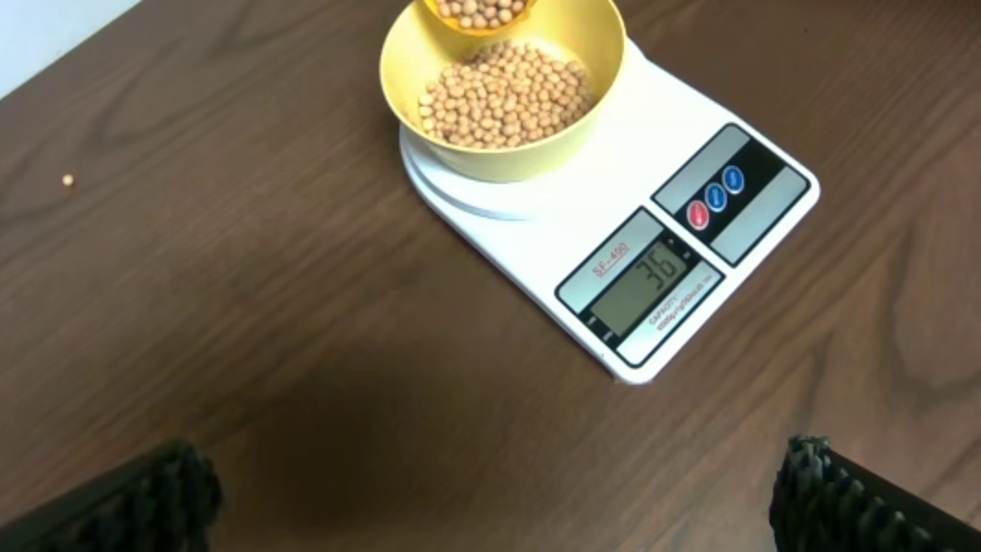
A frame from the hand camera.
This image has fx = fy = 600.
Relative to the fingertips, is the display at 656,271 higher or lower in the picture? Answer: higher
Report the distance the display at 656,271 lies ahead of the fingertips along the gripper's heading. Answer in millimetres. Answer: 196 mm
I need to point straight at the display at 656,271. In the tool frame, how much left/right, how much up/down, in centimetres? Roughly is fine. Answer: right by 8 cm, then down by 6 cm
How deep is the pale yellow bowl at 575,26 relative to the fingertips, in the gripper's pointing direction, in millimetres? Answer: 269 mm
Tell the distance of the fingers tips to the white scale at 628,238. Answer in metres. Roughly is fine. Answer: 0.22 m
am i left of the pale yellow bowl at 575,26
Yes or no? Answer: yes
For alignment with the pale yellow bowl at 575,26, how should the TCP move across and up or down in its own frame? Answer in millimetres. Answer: right by 40 mm, then up by 49 mm
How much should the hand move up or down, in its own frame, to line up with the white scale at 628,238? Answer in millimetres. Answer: down by 47 mm
